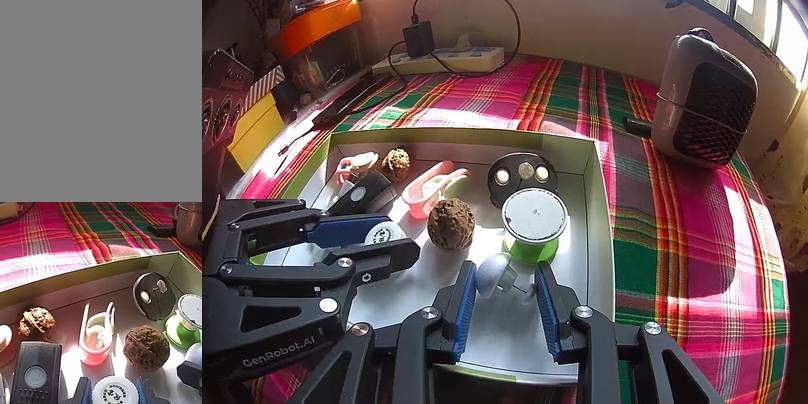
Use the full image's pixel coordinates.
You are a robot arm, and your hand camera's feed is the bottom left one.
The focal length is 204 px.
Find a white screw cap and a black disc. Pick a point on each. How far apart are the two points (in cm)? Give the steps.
White screw cap: pixel (115, 399), depth ≈ 10.8 cm
Black disc: pixel (154, 300), depth ≈ 16.6 cm
Offset across the image ≈ 7.2 cm
Depth offset = 16.6 − 10.8 = 5.8 cm
Total distance = √(offset across the image² + depth offset²) = √(7.2² + 5.8²) = 9.2 cm
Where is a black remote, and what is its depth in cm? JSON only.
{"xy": [35, 388], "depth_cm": 10.2}
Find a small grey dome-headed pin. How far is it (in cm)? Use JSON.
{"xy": [199, 354], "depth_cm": 13.3}
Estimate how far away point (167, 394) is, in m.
0.137
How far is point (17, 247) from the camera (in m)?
0.208
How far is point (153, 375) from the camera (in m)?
0.144
